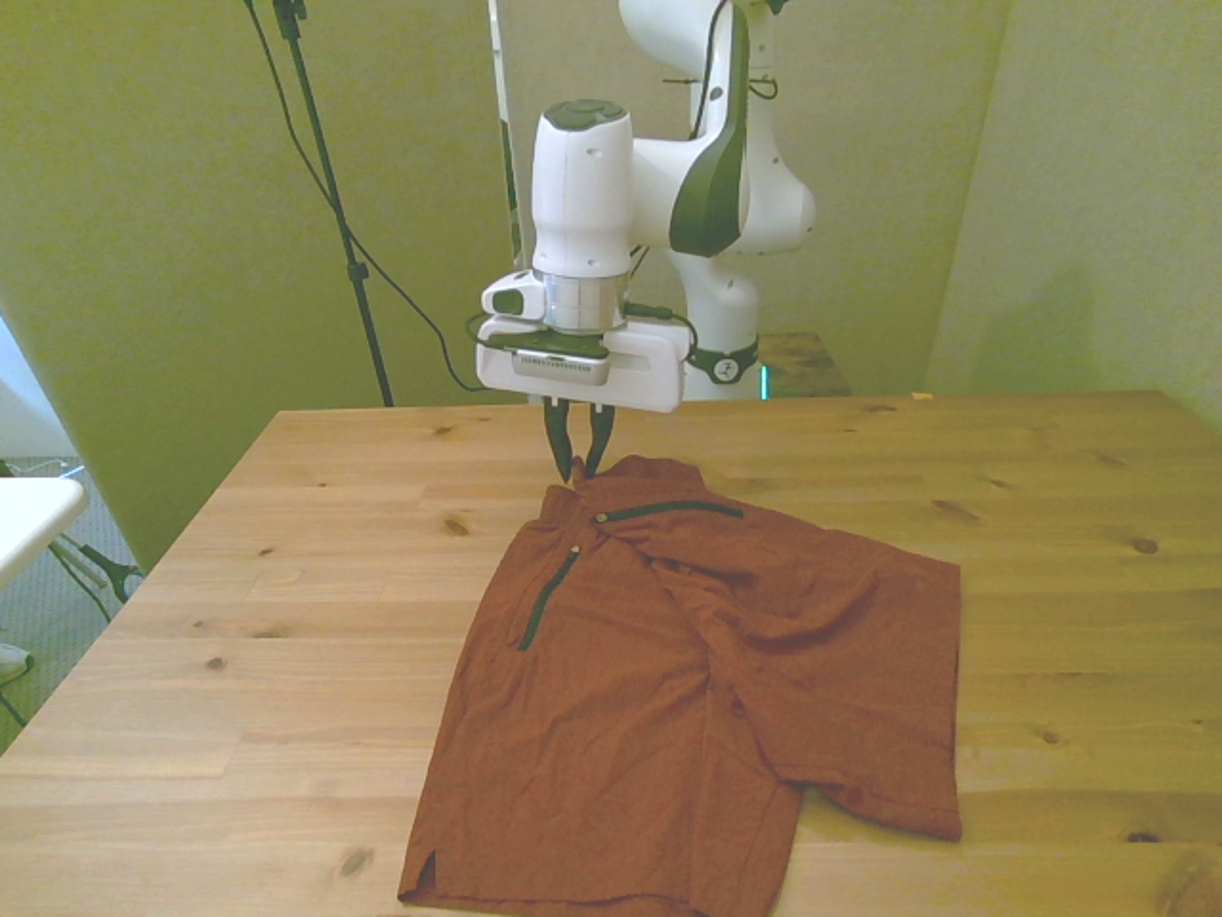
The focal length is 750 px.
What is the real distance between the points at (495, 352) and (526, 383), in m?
0.041
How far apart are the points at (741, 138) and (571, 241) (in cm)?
19.7
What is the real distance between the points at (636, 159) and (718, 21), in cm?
16.8
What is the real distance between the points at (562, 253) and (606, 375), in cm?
12.2
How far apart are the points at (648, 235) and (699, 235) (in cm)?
5.1
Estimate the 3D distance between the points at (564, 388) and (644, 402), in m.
0.078
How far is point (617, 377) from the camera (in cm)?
68.9
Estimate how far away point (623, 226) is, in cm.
62.7
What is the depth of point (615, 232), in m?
0.622
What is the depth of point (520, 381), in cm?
71.7
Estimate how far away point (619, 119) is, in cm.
59.1
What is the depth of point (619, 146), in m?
0.592
